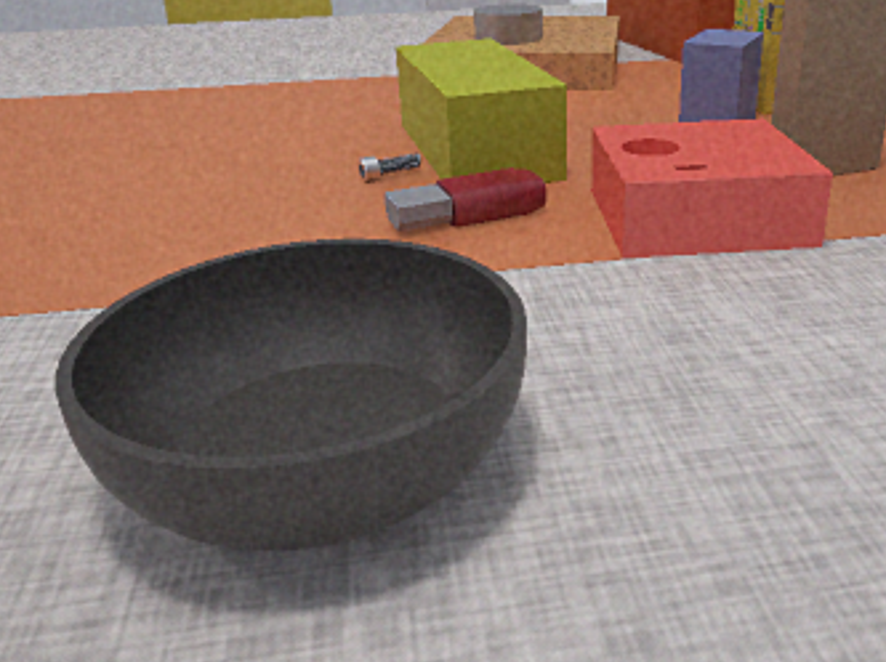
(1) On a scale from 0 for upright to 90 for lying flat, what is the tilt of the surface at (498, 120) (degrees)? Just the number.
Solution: 0
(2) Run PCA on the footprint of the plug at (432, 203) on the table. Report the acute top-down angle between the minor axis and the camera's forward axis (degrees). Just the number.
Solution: 19
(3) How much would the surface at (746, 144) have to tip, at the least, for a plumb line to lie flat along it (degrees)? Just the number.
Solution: 90
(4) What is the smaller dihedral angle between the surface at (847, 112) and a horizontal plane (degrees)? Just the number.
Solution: 90
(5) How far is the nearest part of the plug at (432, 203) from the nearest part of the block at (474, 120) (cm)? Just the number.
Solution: 0.9
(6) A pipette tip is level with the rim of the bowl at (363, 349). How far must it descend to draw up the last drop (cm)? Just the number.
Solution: 2.5
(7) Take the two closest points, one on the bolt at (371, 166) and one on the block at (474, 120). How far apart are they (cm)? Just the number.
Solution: 0.5
